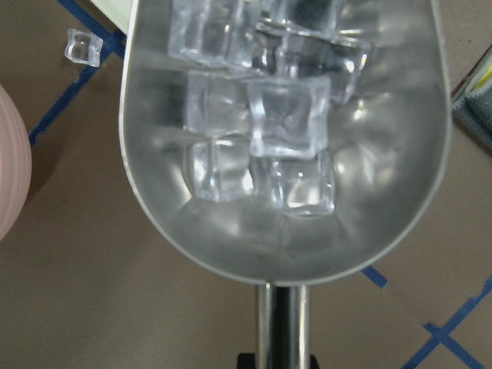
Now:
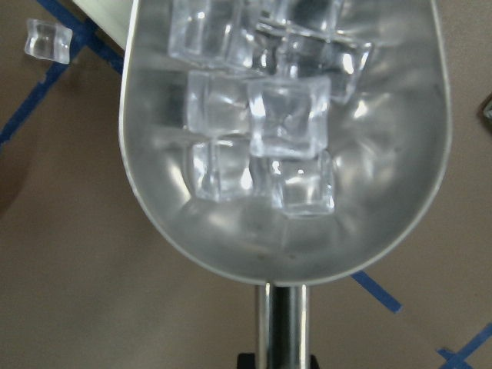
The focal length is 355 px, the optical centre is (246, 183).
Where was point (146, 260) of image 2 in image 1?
[158, 237]
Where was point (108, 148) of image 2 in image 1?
hidden
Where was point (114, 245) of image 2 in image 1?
[130, 224]
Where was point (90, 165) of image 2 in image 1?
[112, 152]
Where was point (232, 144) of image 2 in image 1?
moved
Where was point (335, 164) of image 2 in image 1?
moved
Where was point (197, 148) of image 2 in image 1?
moved
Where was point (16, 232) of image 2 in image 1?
[45, 212]
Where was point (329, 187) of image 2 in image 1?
moved
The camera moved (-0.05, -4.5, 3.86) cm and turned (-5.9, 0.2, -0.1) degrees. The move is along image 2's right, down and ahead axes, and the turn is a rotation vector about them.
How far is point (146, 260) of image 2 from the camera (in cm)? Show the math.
In image 1: (158, 237)
Lens distortion: small
With the camera's turn undone = (158, 237) rotated by (5.9, -0.2, 0.1) degrees = (158, 200)
Disparity in y = 200 - 260 = -60 px
Pixels from centre = 200 - 183 = 17 px
Depth = (focal length × move down - pixels from centre × move ahead) / disparity = (355 × (-4.5) - 17 × 3.86) / (-60) = (-1597.5 - 65.62) / (-60) = -1663.12 / (-60) = 27.7 cm
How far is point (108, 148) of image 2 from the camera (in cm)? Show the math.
In image 1: hidden, so can't triangulate
Depth by eye ≈ 26.4 cm
